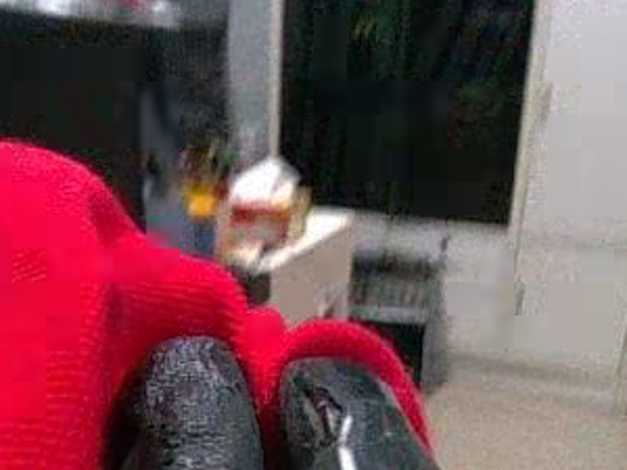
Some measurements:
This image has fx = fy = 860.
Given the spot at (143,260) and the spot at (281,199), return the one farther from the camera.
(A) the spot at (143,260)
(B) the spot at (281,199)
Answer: (B)
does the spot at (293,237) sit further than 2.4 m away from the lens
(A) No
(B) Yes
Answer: (A)
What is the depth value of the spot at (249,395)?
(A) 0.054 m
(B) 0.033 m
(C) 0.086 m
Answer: (C)
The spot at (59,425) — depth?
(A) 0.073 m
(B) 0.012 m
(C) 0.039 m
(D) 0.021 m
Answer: (A)
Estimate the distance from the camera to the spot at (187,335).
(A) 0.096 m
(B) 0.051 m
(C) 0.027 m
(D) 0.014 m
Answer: (A)
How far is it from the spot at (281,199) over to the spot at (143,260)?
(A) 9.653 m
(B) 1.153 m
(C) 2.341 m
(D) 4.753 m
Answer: (B)
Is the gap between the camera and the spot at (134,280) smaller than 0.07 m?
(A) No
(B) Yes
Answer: (A)
